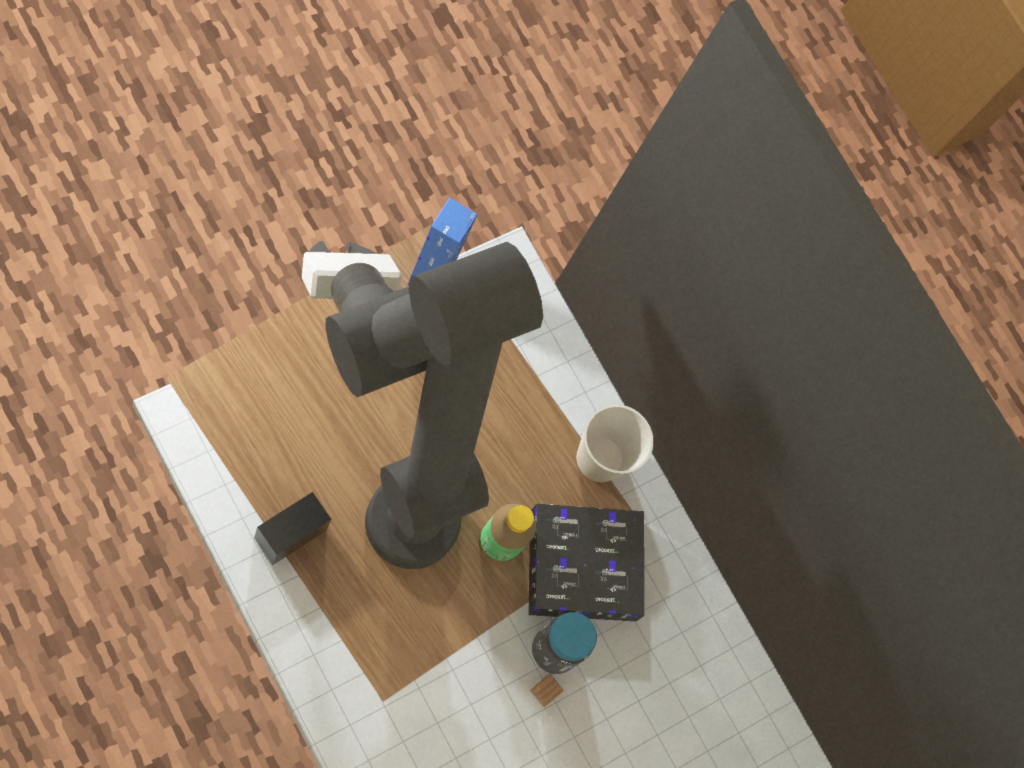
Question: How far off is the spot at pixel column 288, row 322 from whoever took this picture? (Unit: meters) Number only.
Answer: 2.22

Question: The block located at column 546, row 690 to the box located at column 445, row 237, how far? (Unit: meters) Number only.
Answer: 0.56

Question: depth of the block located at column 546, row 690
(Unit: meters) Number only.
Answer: 2.12

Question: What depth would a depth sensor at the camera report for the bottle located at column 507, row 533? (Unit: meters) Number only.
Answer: 2.08

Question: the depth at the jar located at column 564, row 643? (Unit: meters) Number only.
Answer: 2.05

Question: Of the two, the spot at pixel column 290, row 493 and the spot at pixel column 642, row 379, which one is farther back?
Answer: spot at pixel column 642, row 379

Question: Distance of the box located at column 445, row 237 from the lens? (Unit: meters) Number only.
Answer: 2.09

